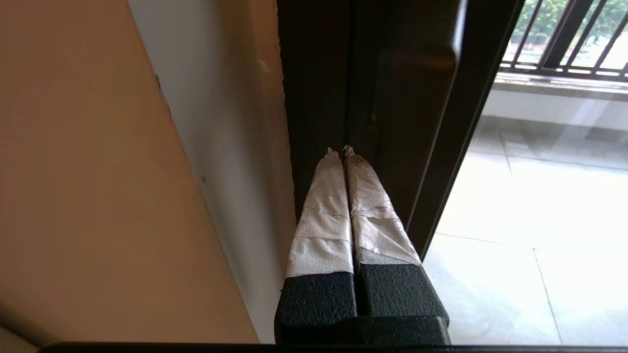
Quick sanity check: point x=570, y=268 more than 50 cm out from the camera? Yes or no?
Yes.
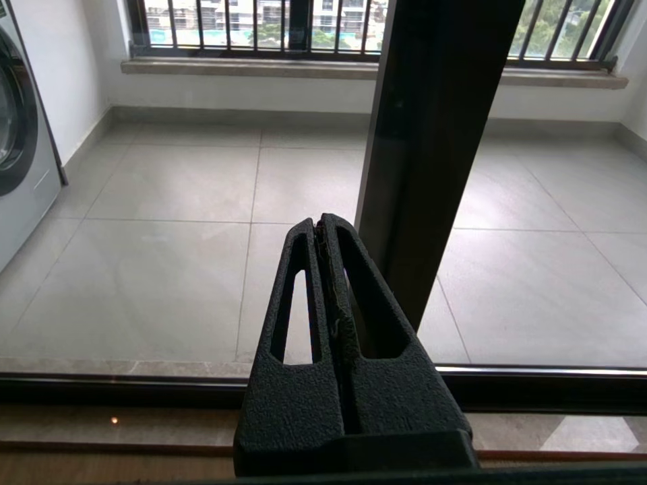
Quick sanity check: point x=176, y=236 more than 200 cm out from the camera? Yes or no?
No.
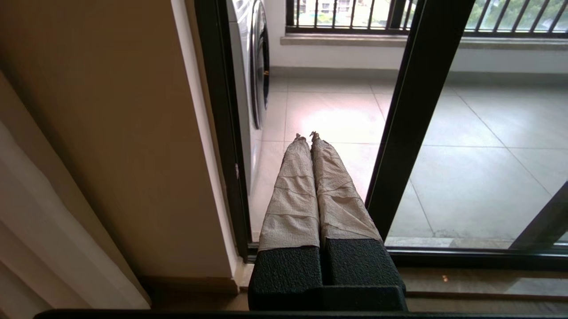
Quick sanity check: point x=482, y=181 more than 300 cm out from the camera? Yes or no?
No.
